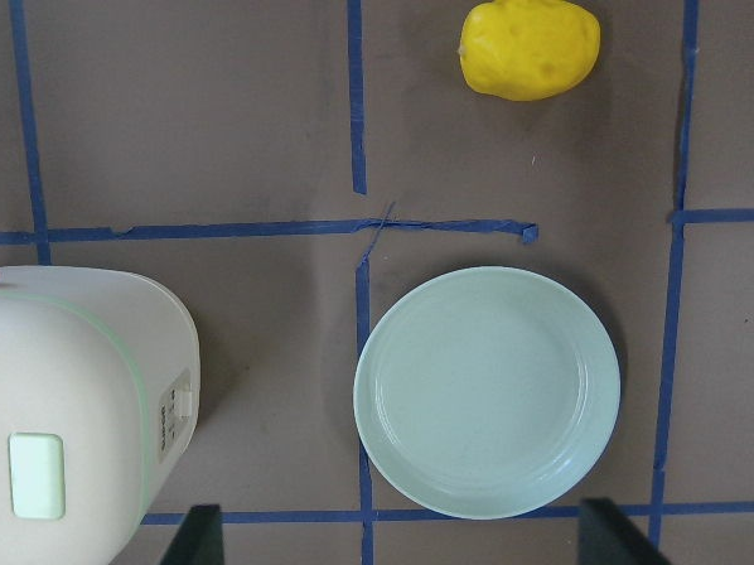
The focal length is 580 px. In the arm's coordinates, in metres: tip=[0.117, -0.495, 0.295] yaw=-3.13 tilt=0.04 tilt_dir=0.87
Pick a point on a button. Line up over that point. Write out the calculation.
Button: at (35, 453)
Spot straight below the gripper: (380, 334)
Offset right in the picture ≈ -0.169 m
Offset up in the picture ≈ -0.027 m
Picture right, in the arm's axes = (cos(yaw), sin(yaw)) = (cos(-3.13), sin(-3.13)) = (-1.000, -0.012)
Picture up, in the arm's axes = (-sin(yaw), cos(yaw)) = (0.012, -1.000)
Move = offset right · picture right + offset up · picture up = -0.169 · (-1.000, -0.012) + (-0.027) · (0.012, -1.000) = (0.169, 0.029) m
Target = tip + move = (0.117, -0.495) + (0.169, 0.029) = (0.286, -0.466) m
Length of the move = √(0.169² + 0.029²) = 0.171 m
Lined up before the move (within 0.02 m)? 0.171 ≥ 0.02, so no
